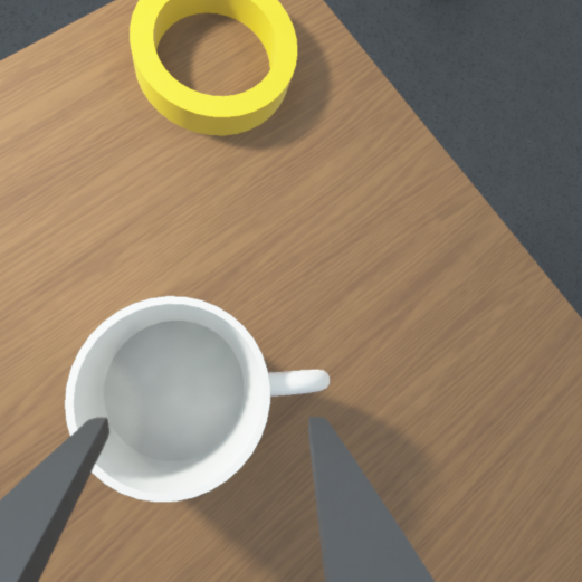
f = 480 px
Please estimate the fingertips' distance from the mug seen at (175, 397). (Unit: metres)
About 0.180 m.

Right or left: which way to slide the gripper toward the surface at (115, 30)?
Left, that's it.

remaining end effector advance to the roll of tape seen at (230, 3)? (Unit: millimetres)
It's 274 mm.

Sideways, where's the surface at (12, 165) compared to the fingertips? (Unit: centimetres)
14.0 cm to the left, approximately.

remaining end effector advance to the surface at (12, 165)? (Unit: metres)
Looks like 0.207 m.

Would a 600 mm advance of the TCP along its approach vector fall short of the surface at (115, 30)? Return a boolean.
False

